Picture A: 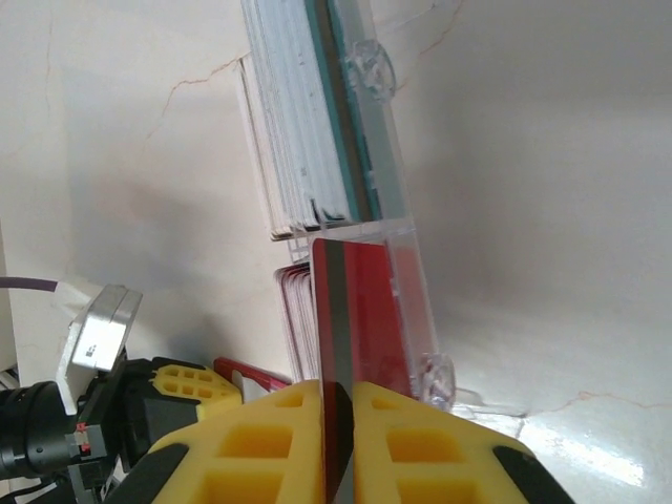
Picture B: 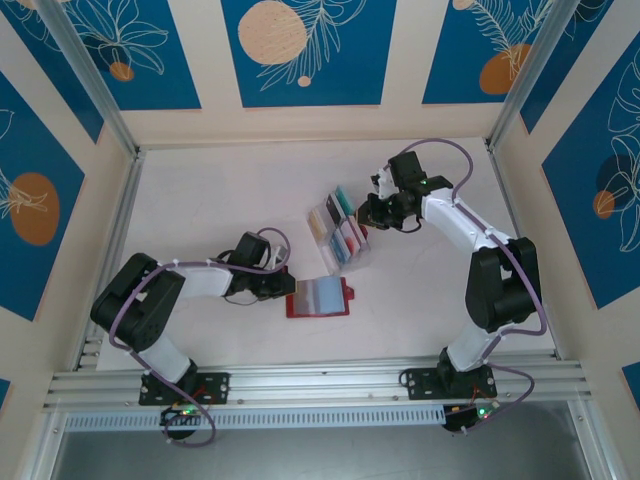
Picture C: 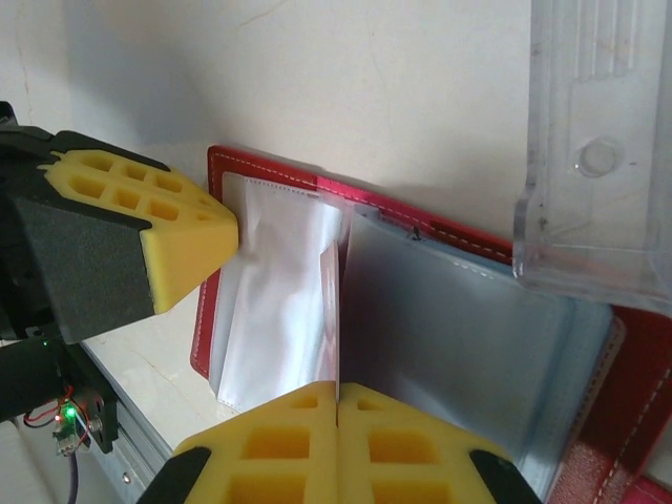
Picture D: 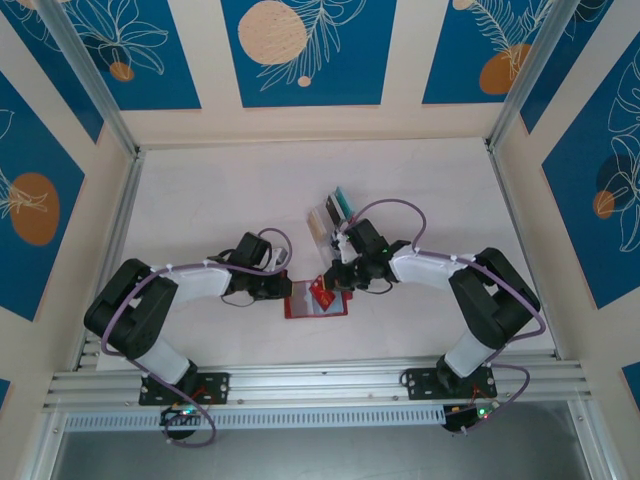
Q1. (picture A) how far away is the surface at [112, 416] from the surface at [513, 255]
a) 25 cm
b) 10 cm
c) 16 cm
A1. a

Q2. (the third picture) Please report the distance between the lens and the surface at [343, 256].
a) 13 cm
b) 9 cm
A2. a

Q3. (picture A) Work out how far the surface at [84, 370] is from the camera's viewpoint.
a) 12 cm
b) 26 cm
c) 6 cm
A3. b

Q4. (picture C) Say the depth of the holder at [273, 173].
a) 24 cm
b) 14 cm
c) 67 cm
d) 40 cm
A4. b

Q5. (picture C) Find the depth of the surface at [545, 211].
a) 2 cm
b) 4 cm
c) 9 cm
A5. c

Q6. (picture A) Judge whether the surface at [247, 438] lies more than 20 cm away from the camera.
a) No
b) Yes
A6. a

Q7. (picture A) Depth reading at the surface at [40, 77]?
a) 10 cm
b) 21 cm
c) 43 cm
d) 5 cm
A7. c

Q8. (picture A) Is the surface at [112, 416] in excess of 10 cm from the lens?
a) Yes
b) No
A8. a

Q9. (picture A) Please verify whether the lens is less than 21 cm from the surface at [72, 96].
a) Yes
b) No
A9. b

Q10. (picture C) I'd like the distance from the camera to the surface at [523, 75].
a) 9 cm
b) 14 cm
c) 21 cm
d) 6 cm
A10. a

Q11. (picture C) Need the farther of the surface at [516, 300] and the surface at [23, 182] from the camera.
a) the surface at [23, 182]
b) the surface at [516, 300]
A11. a

